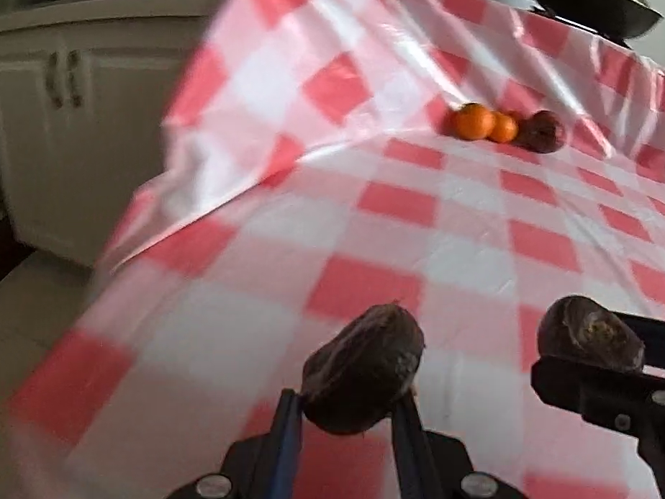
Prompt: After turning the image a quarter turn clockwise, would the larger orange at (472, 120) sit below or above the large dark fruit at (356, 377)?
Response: Below.

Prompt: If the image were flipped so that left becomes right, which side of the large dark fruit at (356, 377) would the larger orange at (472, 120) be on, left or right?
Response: Left.

